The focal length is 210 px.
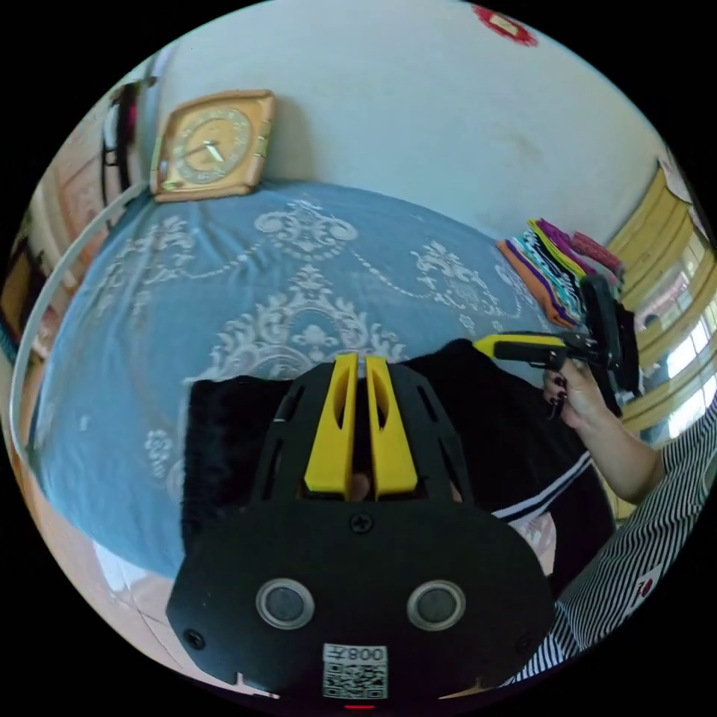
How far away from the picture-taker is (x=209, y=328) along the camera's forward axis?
0.43m

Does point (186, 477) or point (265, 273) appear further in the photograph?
point (265, 273)

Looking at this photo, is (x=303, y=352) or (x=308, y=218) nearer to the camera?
(x=303, y=352)

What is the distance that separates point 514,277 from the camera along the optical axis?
108.2 cm

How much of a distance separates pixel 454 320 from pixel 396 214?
2.329ft

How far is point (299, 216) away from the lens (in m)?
0.72

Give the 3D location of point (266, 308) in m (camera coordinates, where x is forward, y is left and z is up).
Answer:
(0.497, 0.244, 0.146)

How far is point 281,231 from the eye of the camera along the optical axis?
650 mm

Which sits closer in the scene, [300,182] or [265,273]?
[265,273]

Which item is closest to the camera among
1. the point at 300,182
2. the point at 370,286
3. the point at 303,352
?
the point at 303,352

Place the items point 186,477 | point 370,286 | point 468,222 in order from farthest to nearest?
1. point 468,222
2. point 370,286
3. point 186,477

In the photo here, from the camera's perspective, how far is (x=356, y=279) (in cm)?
62.9

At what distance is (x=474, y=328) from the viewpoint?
27.08 inches

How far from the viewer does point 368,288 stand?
0.62 m

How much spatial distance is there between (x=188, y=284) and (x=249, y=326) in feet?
0.90

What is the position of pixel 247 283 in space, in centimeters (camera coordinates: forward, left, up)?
(51.7, 32.1, 23.2)

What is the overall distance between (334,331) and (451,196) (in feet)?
4.51

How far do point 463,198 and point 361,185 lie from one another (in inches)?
28.22

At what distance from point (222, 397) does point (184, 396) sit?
5.80 inches

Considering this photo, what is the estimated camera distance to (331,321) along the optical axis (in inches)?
21.02

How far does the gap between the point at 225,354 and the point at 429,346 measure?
537mm

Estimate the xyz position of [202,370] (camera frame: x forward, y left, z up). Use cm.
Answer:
(38.6, 35.0, -1.0)

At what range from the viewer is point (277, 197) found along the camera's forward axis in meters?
0.76
